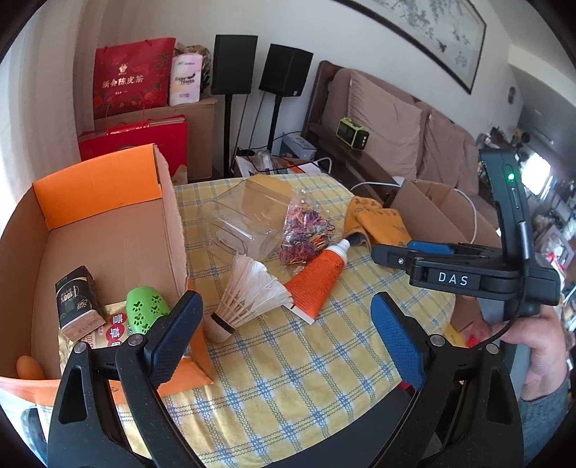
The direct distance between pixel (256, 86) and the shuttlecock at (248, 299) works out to 97 centimeters.
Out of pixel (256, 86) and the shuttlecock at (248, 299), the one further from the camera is pixel (256, 86).
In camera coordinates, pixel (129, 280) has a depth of 20 centimeters.
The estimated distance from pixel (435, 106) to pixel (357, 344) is 186 centimeters.
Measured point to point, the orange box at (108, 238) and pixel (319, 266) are 29 centimeters apart.
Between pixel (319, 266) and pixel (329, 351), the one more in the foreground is pixel (329, 351).
